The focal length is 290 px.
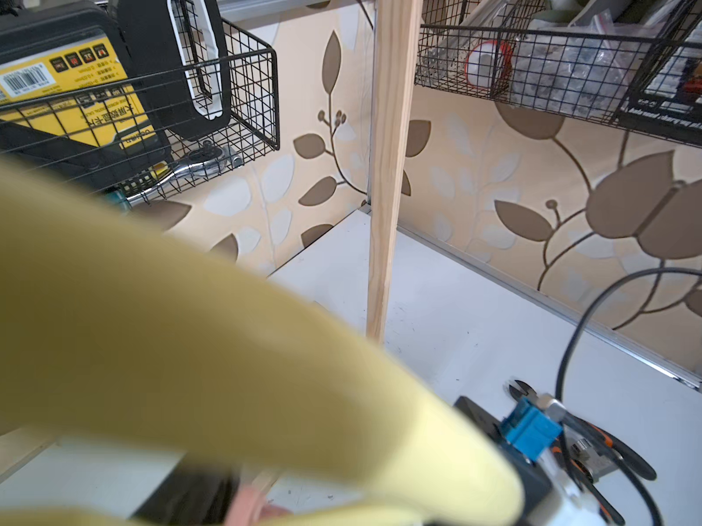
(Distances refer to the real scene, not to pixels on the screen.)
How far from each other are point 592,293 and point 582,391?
199mm

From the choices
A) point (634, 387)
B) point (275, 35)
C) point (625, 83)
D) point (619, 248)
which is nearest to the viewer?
point (625, 83)

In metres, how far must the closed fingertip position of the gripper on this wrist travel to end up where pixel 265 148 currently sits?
0.265

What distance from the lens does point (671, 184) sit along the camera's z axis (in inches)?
16.89

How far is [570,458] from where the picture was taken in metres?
0.380

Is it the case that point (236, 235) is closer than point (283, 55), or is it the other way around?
point (283, 55)

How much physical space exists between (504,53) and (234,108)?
310mm

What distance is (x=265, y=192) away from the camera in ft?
1.692

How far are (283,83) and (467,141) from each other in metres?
0.351

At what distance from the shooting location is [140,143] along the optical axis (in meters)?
0.193

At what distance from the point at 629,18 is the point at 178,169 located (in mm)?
444

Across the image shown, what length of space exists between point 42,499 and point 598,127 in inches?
34.93

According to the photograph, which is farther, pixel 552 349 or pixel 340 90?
pixel 340 90

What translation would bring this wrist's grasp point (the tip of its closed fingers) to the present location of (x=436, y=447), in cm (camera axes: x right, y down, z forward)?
(2.8, -0.8, -2.1)

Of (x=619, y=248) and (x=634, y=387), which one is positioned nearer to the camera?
(x=634, y=387)

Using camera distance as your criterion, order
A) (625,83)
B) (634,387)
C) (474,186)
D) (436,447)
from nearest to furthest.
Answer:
(436,447), (625,83), (634,387), (474,186)

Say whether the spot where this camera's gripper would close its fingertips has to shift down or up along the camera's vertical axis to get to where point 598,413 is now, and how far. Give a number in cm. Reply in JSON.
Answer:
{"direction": "down", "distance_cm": 14.3}

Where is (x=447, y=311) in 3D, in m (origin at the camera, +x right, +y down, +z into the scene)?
(0.170, 0.081, 0.540)

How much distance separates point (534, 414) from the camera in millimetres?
116

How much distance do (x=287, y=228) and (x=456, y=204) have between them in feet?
1.212

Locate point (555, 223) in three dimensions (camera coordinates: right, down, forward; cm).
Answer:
(35.9, -6.6, 55.1)

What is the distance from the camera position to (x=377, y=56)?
0.198m

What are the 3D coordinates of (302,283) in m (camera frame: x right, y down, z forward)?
(-0.100, 0.039, 0.581)

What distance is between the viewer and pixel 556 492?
4.24 inches

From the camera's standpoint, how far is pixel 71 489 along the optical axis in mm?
355

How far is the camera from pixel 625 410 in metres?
0.434

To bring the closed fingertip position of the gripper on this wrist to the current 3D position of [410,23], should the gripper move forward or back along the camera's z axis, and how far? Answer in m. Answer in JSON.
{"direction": "forward", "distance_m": 0.083}
